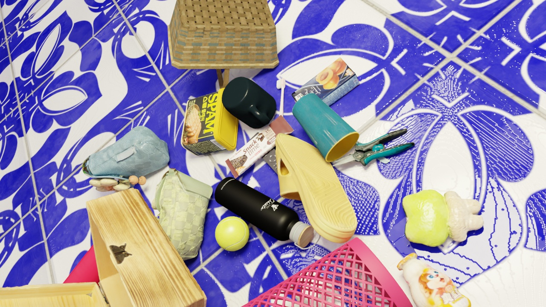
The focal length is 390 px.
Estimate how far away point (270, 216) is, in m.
0.707
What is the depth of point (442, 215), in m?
0.587
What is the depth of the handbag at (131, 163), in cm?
92.7
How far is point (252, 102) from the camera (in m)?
0.792
